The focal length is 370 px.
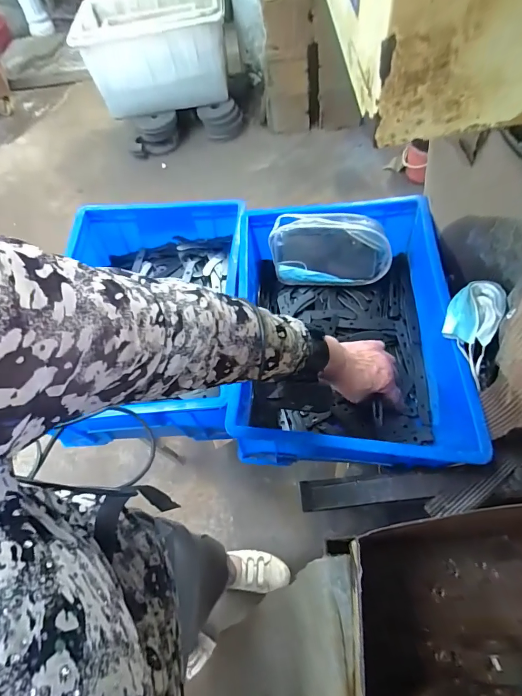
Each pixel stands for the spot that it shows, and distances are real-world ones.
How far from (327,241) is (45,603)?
1.937 feet

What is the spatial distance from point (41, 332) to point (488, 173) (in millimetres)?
485

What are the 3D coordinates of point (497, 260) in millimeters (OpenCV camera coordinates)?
(283, -104, 444)

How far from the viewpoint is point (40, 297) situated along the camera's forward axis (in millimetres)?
169

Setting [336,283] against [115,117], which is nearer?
[336,283]

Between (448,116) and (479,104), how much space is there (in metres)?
0.020

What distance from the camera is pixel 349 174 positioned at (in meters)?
1.869

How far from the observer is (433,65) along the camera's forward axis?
0.741 feet

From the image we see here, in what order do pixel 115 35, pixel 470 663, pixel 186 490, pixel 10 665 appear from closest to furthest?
pixel 10 665, pixel 470 663, pixel 186 490, pixel 115 35

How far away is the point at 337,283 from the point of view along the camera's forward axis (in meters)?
0.664

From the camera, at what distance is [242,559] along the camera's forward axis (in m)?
1.046

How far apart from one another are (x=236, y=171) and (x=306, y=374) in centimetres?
189.4

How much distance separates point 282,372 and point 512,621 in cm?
39.5

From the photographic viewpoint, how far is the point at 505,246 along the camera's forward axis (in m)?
0.421

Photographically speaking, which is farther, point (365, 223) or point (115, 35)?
point (115, 35)

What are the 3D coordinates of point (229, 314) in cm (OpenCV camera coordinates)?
(-2.6, -2.8, 30.5)

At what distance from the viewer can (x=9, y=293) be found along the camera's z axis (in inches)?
6.11

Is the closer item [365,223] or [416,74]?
[416,74]

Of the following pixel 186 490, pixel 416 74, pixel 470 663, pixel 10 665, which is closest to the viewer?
pixel 10 665

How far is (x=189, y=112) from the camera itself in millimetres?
1928

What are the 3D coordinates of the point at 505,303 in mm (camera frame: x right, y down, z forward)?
(282, -51, 430)

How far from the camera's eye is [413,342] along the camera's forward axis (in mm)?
599

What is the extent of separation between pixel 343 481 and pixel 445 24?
17.64 inches
